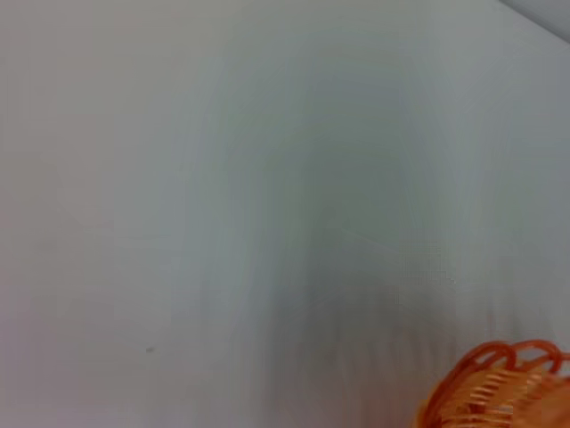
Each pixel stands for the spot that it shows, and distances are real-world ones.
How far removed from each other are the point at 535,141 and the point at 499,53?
0.06m

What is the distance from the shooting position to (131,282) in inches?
7.92

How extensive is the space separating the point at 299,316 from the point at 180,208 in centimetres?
7.0

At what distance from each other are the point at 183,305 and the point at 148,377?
1.14 inches

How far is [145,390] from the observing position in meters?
0.20

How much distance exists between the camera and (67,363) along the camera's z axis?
0.18 meters

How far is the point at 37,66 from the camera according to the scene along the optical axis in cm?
20.1

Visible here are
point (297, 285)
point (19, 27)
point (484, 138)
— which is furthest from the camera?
point (484, 138)

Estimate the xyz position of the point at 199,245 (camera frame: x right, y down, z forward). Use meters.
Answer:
(-0.032, 0.012, 0.219)

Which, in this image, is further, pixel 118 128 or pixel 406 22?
pixel 406 22

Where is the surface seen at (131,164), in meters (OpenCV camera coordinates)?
(-0.057, -0.020, 0.211)

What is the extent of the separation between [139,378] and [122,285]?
0.110ft

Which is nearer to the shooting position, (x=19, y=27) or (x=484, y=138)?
(x=19, y=27)

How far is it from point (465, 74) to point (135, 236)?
0.24 m

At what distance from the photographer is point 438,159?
311 millimetres

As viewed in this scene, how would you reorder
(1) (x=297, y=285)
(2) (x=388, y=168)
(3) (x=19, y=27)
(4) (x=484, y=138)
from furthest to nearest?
(4) (x=484, y=138) > (2) (x=388, y=168) > (1) (x=297, y=285) > (3) (x=19, y=27)

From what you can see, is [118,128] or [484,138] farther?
[484,138]

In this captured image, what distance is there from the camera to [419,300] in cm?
27.8

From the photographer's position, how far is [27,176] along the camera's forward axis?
190mm

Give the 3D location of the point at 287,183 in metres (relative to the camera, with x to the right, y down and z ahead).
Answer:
(0.004, -0.015, 0.250)

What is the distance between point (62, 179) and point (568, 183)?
334 mm

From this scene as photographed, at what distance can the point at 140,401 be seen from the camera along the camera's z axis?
0.19m

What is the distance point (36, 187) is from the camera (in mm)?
191
